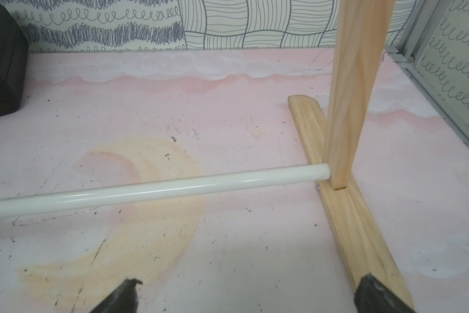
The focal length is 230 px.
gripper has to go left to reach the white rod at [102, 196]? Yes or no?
Yes

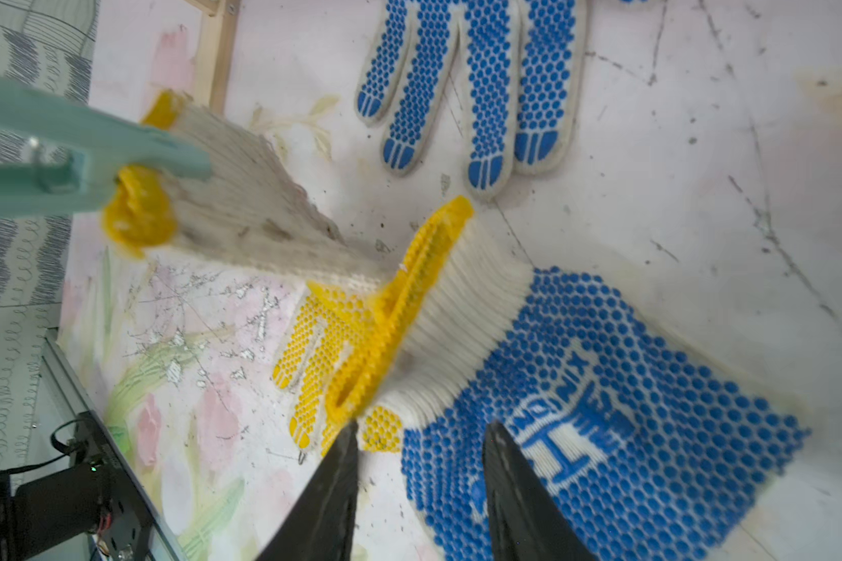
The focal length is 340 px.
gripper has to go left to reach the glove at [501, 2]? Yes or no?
No

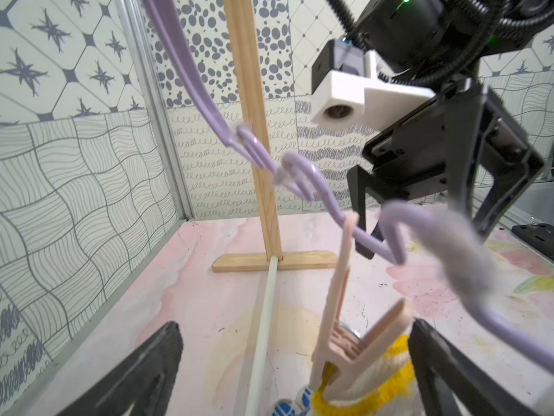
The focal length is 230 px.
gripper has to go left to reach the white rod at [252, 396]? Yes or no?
Yes

